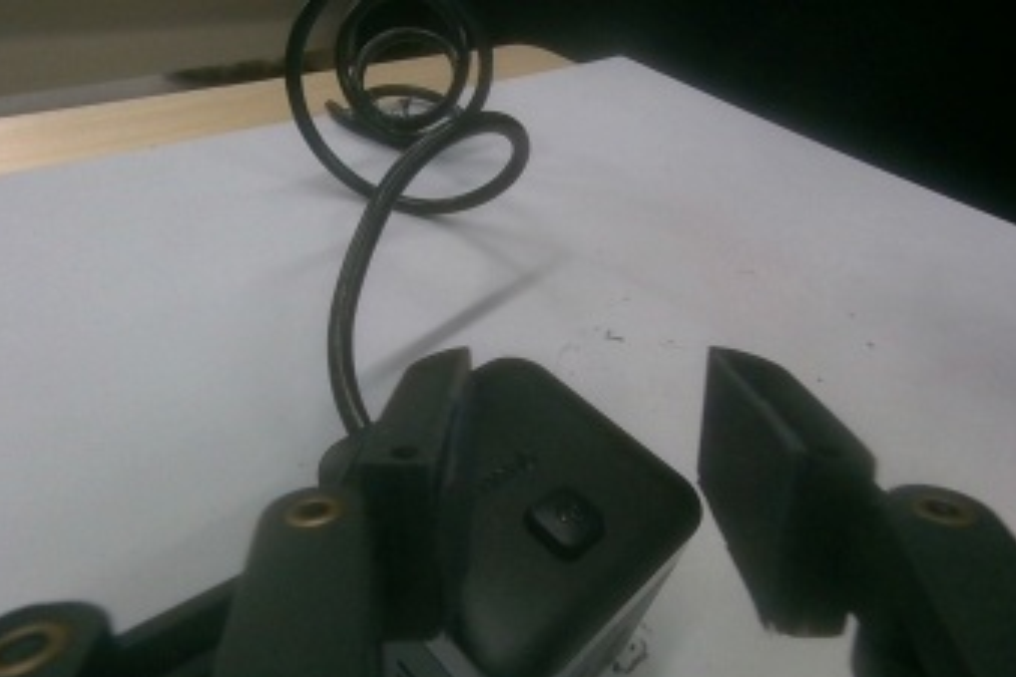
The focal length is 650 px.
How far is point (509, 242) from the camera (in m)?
0.302
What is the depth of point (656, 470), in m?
0.136
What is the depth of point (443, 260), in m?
0.281
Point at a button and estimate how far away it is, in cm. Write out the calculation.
Position in the image: (563, 519)
Endpoints: (543, 500), (588, 545)
Apparent size = √((588 - 543)² + (545 - 500)²) = 64 px
Physical size ≈ 1.2 cm
Distance from the camera = focal length · physical size / apparent size = 650 · 1.2 / 64 = 12.2 cm
